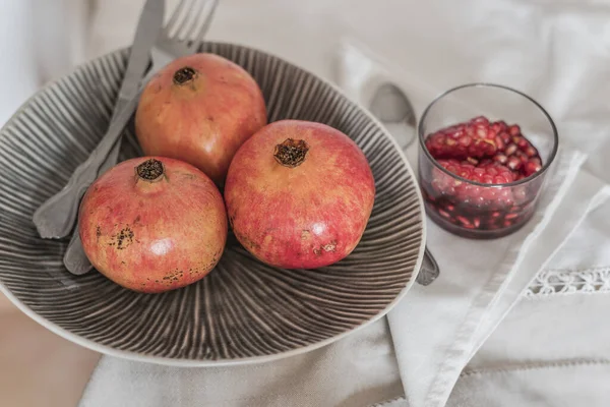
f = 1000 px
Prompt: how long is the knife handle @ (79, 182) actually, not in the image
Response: 9.9 cm

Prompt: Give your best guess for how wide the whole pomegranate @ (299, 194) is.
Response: 8.0 cm

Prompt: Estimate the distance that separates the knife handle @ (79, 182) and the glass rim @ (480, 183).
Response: 23.7 cm

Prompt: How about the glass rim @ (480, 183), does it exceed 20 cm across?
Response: No

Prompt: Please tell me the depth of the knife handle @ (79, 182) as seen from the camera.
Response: 58.5 cm

